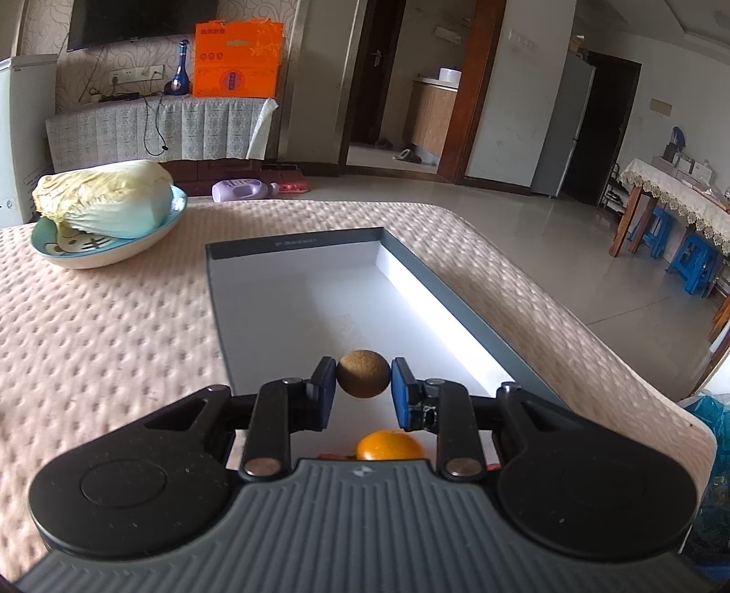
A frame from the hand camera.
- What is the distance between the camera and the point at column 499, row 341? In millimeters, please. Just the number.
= 220
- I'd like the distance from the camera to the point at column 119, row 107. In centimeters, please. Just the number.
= 109.6
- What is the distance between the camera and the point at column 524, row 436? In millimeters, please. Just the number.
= 66
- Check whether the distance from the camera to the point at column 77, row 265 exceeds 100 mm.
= yes
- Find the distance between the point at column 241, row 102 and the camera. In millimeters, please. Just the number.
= 1313
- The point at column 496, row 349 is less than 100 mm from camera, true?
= no
